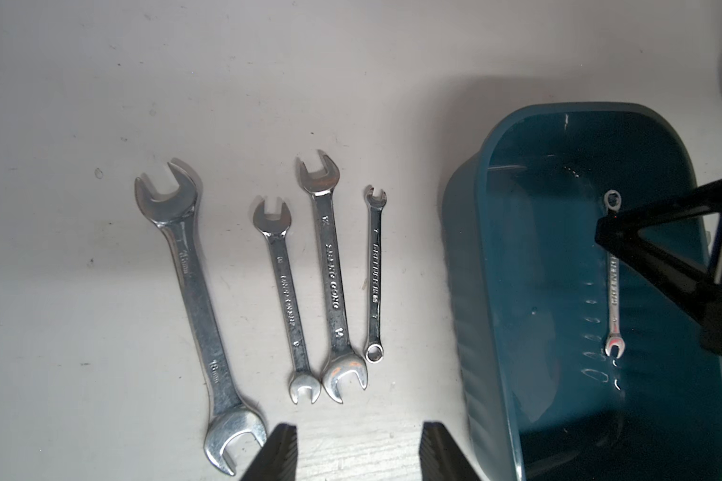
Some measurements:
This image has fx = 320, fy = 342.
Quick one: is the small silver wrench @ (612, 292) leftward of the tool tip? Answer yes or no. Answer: no
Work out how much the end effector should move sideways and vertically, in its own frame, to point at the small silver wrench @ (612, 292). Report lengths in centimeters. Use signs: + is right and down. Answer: [20.0, 5.1]
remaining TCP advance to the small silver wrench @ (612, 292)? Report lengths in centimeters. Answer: 15.3
